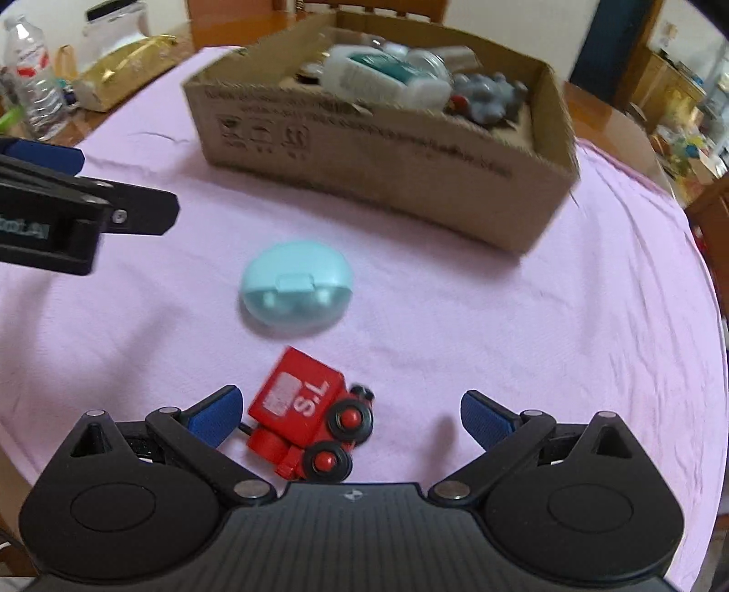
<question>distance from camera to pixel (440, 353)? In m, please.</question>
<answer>0.176 m</answer>
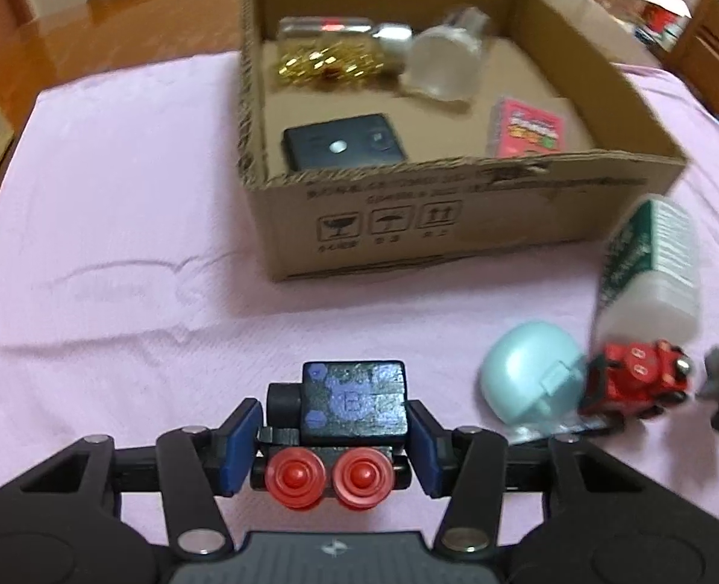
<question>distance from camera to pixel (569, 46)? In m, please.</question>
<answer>0.292 m</answer>
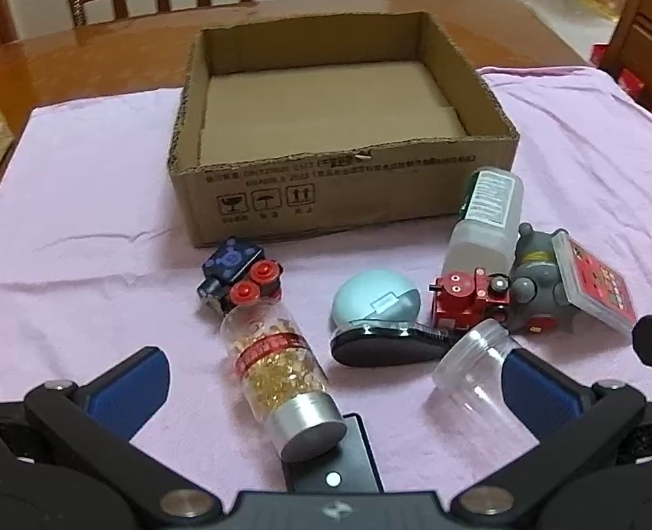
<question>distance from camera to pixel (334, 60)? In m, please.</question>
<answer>0.528 m</answer>
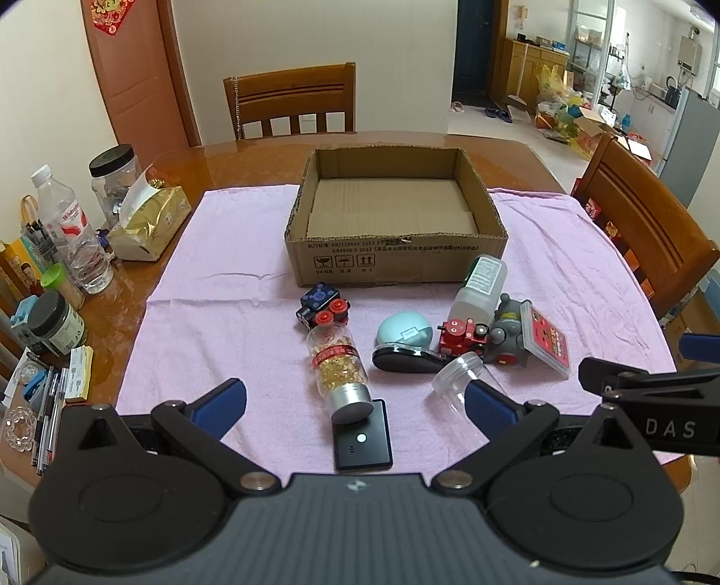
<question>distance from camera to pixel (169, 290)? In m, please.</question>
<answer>0.412 m</answer>
